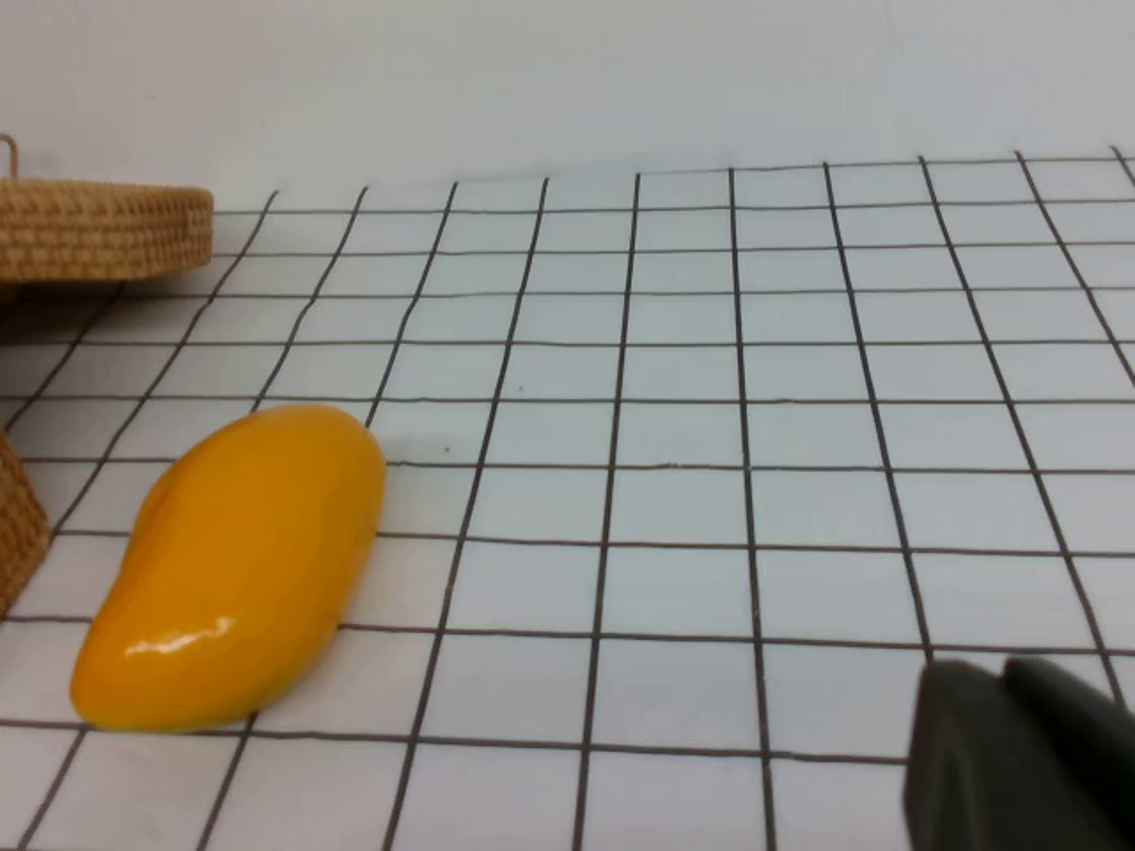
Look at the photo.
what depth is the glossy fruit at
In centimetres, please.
It's 31.8cm away.
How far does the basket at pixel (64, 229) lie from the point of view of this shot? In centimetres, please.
That's 39.8cm.
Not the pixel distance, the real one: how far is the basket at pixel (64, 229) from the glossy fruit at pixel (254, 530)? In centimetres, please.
They're about 16.1cm apart.
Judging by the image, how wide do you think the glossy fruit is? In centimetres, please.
Just about 6.9cm.
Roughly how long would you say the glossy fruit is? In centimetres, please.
I'd guess 11.4cm.
